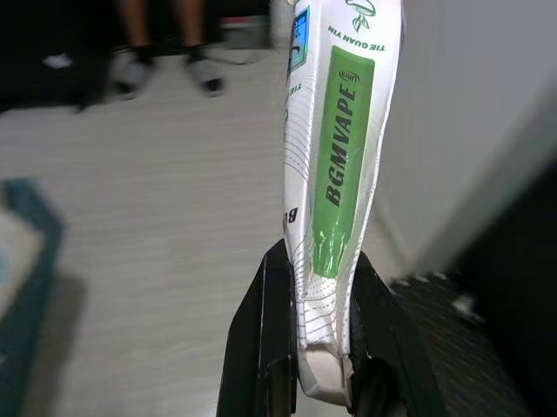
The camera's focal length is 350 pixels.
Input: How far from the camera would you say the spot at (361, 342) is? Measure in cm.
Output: 6.7
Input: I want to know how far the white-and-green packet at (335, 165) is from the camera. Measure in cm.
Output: 9.3
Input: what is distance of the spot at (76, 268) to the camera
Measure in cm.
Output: 87.5
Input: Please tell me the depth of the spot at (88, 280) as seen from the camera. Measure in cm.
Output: 86.3
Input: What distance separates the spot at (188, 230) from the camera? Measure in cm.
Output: 95.3
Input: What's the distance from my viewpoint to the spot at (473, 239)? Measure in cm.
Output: 82.4
